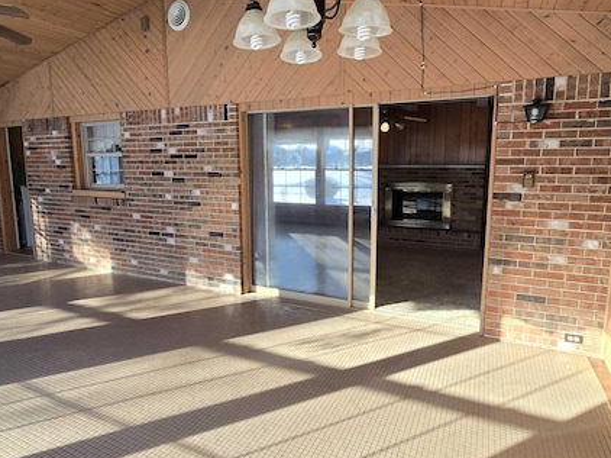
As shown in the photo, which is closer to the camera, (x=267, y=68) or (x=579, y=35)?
(x=579, y=35)

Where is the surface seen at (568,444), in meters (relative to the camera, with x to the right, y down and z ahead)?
(1.41, 1.15, 2.33)

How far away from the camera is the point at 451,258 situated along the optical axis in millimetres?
6466

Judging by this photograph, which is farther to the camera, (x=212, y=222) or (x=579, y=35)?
(x=212, y=222)

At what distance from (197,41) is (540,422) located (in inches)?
180

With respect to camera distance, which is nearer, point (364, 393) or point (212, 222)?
point (364, 393)

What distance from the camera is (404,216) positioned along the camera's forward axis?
752cm

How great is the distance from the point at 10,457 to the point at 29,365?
1141 mm

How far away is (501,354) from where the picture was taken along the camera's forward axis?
3394mm

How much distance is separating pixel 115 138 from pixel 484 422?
532 cm

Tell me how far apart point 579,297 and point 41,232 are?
6.88 metres

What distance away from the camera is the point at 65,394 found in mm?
2774

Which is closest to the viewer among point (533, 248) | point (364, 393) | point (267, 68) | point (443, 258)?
point (364, 393)

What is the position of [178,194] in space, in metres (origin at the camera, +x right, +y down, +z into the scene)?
(-1.53, -0.41, 5.02)

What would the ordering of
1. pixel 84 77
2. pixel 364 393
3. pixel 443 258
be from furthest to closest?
pixel 443 258 > pixel 84 77 > pixel 364 393

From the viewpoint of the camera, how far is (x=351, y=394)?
2791 mm

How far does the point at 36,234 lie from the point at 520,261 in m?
6.58

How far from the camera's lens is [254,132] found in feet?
15.2

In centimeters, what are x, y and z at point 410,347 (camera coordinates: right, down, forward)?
(85, 96, 350)

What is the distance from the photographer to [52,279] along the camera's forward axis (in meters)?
5.47

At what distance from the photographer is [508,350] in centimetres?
347

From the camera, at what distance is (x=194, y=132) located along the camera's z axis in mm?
4791

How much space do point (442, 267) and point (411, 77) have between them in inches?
123
